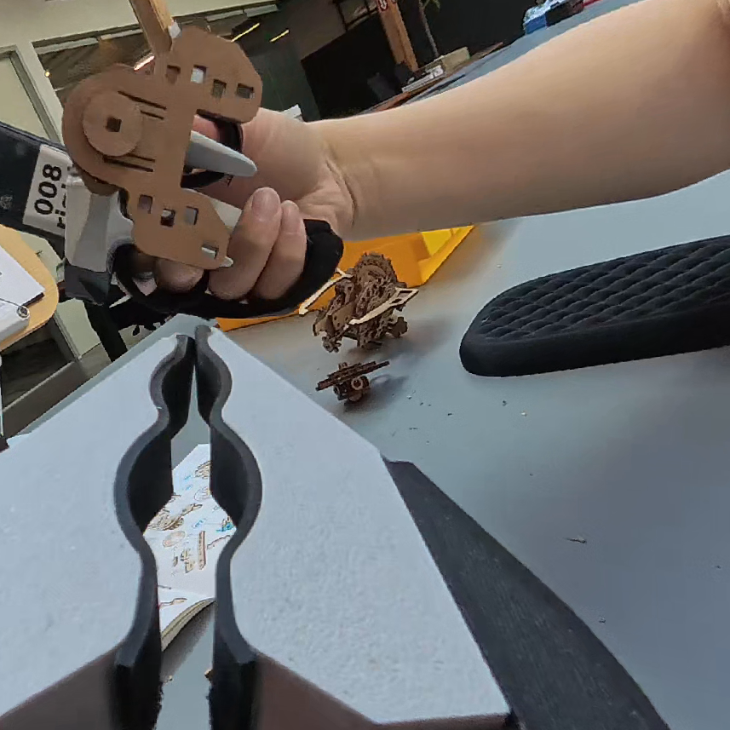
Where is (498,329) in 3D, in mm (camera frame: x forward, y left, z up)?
(485, -77, 21)

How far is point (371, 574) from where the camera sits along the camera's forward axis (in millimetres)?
80

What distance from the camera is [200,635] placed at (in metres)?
0.312

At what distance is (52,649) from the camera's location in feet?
0.208

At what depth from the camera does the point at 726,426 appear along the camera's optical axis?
349 millimetres

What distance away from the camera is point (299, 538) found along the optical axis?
0.273ft

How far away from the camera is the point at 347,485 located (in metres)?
0.094

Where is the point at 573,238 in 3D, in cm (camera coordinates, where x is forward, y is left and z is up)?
(66.8, -16.6, 10.7)

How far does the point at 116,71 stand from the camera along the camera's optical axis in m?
0.163

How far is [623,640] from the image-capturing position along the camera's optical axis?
25.2 centimetres

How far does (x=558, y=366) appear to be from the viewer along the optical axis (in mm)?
448
